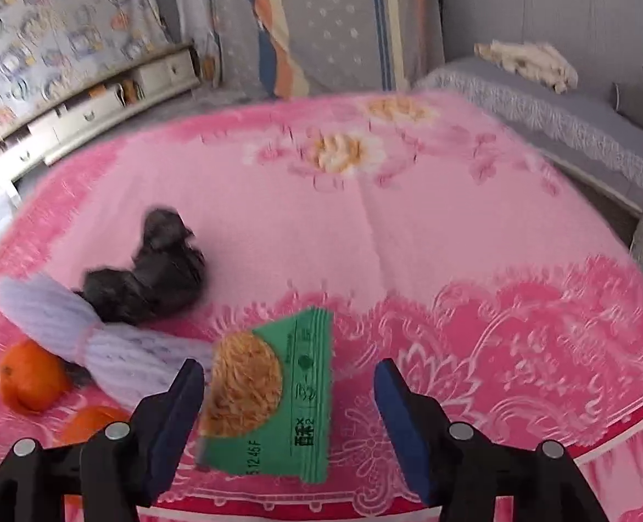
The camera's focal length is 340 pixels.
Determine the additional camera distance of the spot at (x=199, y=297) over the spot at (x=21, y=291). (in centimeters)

7.1 centimetres

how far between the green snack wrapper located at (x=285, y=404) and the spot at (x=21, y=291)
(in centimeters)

16.8 centimetres

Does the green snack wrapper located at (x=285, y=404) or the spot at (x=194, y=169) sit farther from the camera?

the spot at (x=194, y=169)

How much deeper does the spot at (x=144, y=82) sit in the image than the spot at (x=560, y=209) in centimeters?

187.3 centimetres

